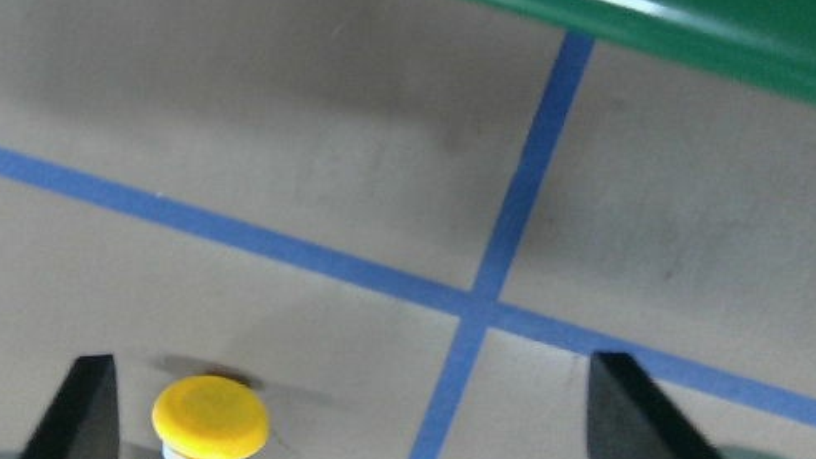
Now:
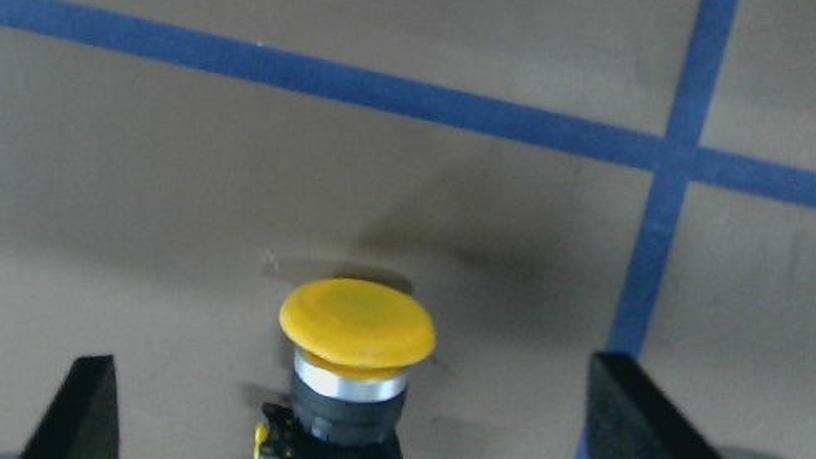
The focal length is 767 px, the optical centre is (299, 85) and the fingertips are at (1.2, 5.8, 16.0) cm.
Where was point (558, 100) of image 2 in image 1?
[388, 257]
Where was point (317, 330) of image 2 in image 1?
[176, 428]
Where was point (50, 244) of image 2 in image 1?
out of view
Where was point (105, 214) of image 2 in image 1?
[31, 313]
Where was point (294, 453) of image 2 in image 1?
out of view
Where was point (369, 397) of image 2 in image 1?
out of view
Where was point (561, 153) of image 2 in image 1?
[388, 296]
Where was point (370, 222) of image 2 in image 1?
[234, 336]
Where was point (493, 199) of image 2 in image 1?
[332, 326]
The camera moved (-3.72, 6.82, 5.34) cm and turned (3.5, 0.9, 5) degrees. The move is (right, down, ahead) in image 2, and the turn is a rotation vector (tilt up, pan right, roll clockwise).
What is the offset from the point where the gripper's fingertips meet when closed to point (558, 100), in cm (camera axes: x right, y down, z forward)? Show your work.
Match in image 1: (388, 257)
Lens distortion: small
Corrected for the turn = (388, 257) rotated by (-3.5, -0.9, -5) degrees = (394, 298)
Parallax in y = 298 - 100 = 198 px
Pixels from centre = 298 - 85 = 213 px
Depth = (focal length × move down - pixels from centre × move ahead) / parallax = (767 × 6.82 - 213 × 5.34) / 198 = (5230.94 - 1137.42) / 198 = 4093.52 / 198 = 20.7 cm
Right of the camera = (x - centre x) × depth / focal length = (558 - 299) × 20.7 / 767 = 7.0 cm
Down from the camera = (y - centre y) × depth / focal length = (100 - 85) × 20.7 / 767 = 0.4 cm
From the fingertips = (right, down, depth) - fingertips = (7.0, 0.4, 20.7) - (1.2, 5.8, 16.0) = (5.8, -5.4, 4.7) cm
Between the fingers? no
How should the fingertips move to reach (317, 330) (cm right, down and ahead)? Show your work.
Match in image 1: (176, 428)
Lens distortion: small
Corrected for the turn = (176, 428) rotated by (-3.5, -0.9, -5) degrees = (193, 497)
Parallax in y = 497 - 330 = 167 px
Pixels from centre = 497 - 85 = 412 px
Depth = (focal length × move down - pixels from centre × move ahead) / parallax = (767 × 6.82 - 412 × 5.34) / 167 = (5230.94 - 2200.08) / 167 = 3030.86 / 167 = 18.1 cm
Right of the camera = (x - centre x) × depth / focal length = (317 - 299) × 18.1 / 767 = 0.4 cm
Down from the camera = (y - centre y) × depth / focal length = (330 - 85) × 18.1 / 767 = 5.8 cm
From the fingertips = (right, down, depth) - fingertips = (0.4, 5.8, 18.1) - (1.2, 5.8, 16.0) = (-0.8, 0.0, 2.1) cm
Between the fingers? no
